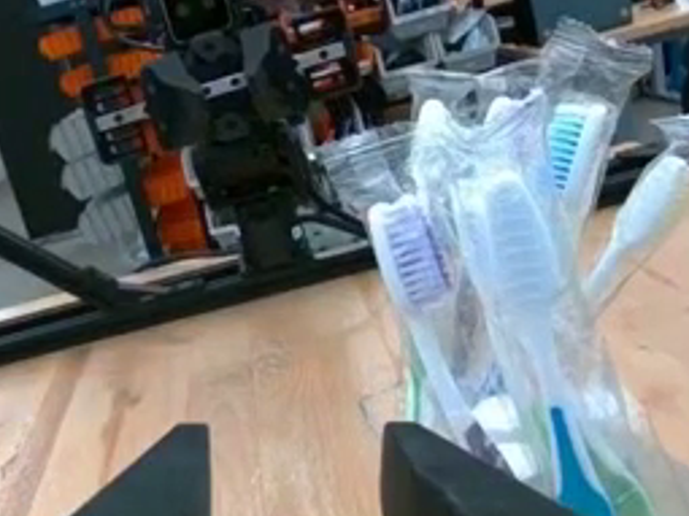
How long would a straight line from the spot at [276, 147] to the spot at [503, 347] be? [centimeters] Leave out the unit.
51.2
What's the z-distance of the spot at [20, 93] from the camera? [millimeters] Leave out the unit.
4067
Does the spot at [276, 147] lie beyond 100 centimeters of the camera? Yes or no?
no
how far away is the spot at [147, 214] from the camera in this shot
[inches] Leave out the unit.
107.5
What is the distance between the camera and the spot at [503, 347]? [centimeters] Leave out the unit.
22.2
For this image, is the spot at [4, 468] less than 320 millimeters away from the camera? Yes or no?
no
